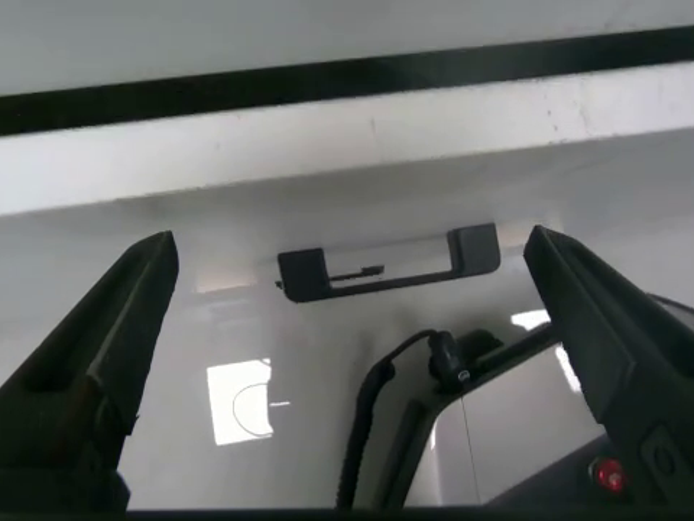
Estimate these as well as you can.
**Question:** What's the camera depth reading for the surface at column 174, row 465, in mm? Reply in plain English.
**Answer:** From the lens, the surface at column 174, row 465 is about 251 mm away.

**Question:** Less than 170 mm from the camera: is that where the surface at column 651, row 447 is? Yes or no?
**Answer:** yes

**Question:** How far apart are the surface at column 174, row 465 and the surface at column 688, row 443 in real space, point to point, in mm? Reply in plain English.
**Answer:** The estimated distance from the surface at column 688, row 443 to the surface at column 174, row 465 is 245 mm.

